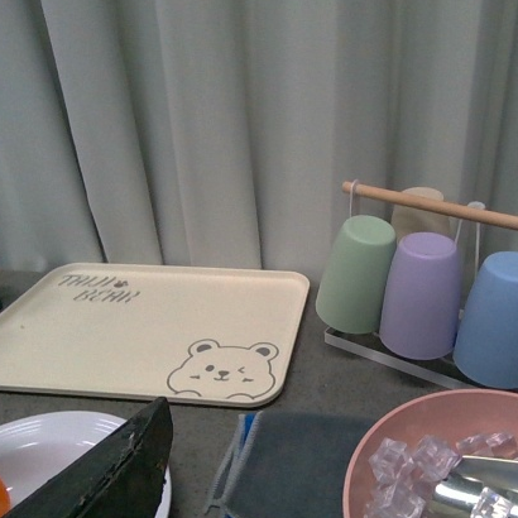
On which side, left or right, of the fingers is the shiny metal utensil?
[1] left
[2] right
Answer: [2]
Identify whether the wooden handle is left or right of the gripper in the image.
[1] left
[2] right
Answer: [2]
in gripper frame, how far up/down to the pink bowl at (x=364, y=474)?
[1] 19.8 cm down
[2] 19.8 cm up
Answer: [1]
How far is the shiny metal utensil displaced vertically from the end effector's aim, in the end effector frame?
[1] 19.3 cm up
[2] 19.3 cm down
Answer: [2]
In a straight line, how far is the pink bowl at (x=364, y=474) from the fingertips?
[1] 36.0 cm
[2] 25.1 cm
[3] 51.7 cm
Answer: [2]
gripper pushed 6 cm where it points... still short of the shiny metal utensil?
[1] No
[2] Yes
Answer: [2]
